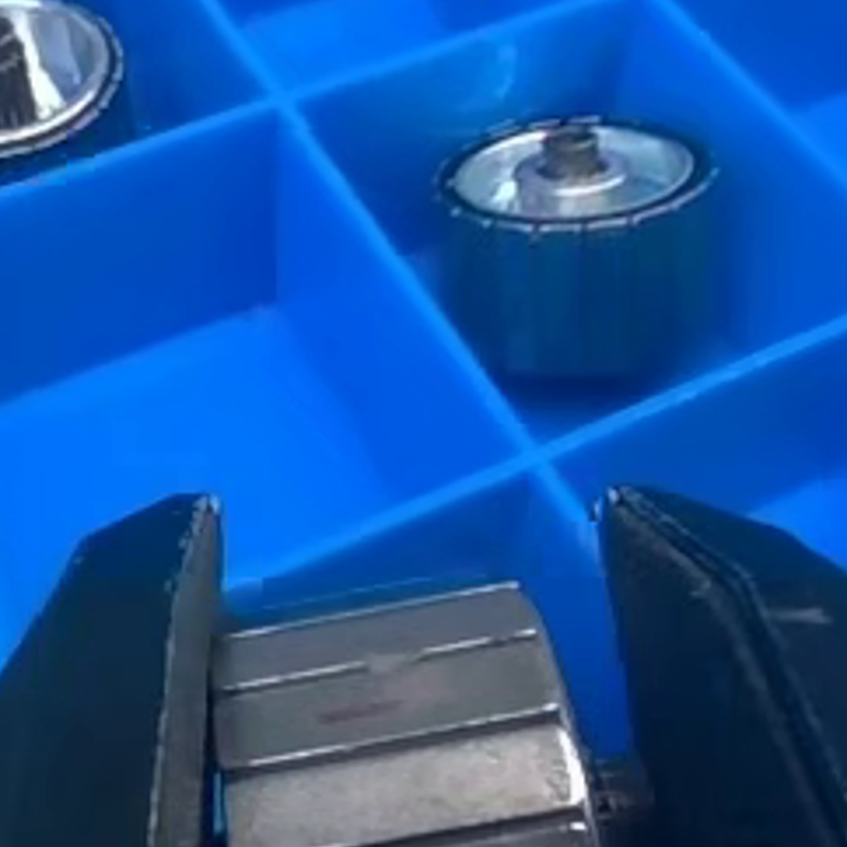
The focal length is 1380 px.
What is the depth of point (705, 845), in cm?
7.6
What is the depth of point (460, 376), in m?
0.138
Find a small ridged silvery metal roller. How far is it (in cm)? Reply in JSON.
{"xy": [579, 271], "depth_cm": 15.6}
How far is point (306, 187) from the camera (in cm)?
15.8
